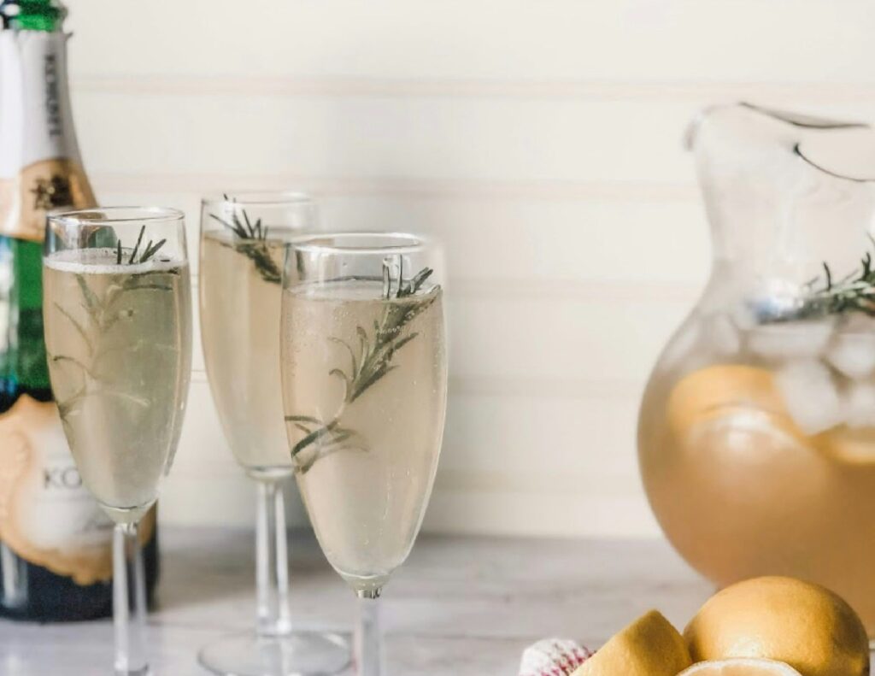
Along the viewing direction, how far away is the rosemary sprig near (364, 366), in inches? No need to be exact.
27 inches
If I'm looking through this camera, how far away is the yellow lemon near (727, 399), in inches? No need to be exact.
32 inches
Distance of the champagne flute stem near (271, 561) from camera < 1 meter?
yes
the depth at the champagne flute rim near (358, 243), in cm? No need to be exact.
73 centimeters
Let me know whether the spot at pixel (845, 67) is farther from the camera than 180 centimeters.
no
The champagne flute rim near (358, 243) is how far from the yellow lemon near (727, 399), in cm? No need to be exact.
19 centimeters
